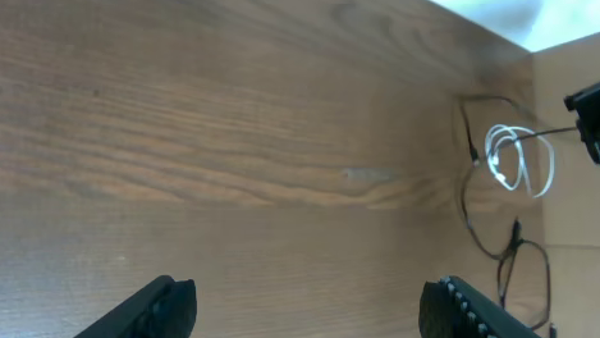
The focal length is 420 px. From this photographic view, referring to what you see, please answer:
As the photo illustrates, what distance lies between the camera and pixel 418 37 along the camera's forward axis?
0.656 meters

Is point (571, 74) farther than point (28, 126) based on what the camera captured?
Yes

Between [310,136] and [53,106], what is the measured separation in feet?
0.896

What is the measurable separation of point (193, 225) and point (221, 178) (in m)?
0.056

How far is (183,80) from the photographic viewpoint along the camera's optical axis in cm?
42.4

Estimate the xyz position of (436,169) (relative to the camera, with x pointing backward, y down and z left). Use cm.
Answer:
(-65.1, 0.1, -21.6)

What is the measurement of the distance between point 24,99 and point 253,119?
0.705ft

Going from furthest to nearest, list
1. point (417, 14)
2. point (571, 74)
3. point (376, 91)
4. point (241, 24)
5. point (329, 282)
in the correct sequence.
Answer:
point (571, 74), point (417, 14), point (376, 91), point (329, 282), point (241, 24)

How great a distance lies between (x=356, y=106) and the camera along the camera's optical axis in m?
0.562

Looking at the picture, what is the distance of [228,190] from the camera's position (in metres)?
0.443

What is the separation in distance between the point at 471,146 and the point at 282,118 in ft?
1.273

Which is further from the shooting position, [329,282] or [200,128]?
[329,282]

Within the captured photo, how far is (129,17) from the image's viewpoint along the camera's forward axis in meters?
0.398

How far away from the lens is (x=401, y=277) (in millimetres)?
582

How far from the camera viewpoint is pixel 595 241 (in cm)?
76.4

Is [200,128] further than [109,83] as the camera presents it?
Yes

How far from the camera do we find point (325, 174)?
1.707ft

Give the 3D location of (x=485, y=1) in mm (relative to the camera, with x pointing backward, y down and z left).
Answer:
(-686, -284, -316)

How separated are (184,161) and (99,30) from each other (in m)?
0.145

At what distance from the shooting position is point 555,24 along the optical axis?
0.764 m

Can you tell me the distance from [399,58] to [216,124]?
325 millimetres

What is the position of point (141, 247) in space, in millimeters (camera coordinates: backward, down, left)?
(-387, 72, 145)

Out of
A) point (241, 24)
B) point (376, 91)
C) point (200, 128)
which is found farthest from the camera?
point (376, 91)
